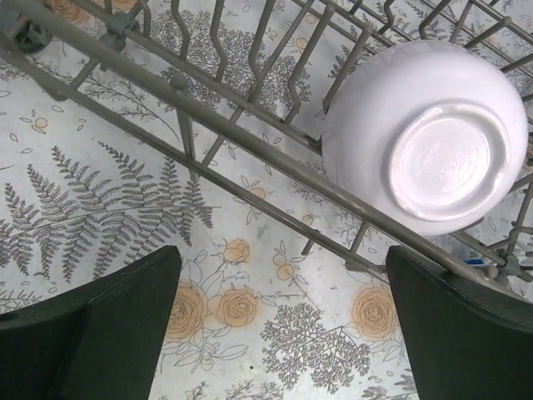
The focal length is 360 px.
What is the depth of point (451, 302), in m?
0.092
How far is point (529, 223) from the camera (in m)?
0.316
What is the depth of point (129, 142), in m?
0.255
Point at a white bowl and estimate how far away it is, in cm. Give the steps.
Location: (425, 132)
Endpoints: (344, 82), (512, 183)
Size in the image = √((512 - 344)² + (183 - 82)²) = 196 px
Physical size ≈ 9.7 cm
Depth = focal length × physical size / size in the image = 360 × 9.7 / 196 = 17.8 cm
